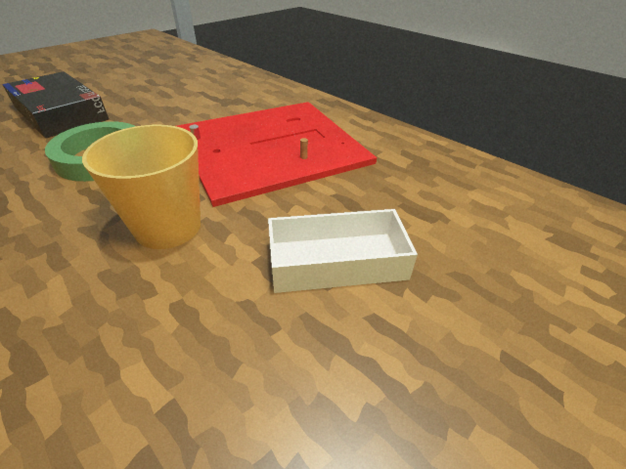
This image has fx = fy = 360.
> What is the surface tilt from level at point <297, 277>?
90°
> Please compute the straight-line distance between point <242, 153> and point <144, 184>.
195 mm
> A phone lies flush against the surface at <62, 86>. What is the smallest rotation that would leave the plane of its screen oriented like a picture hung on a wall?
90°
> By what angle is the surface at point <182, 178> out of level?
81°
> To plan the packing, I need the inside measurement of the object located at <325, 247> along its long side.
115 mm
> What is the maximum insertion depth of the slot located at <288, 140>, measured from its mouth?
3 mm
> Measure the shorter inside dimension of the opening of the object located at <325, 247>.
56 mm
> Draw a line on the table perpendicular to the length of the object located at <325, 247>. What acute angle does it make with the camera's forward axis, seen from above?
8°
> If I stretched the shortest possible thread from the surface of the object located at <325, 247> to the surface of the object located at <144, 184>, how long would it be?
70 mm
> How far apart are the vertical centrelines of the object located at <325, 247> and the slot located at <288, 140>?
224 mm
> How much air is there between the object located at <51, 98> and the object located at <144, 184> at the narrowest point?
246 mm
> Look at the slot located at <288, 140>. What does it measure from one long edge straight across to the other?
29 mm
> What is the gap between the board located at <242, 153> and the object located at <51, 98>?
117 mm
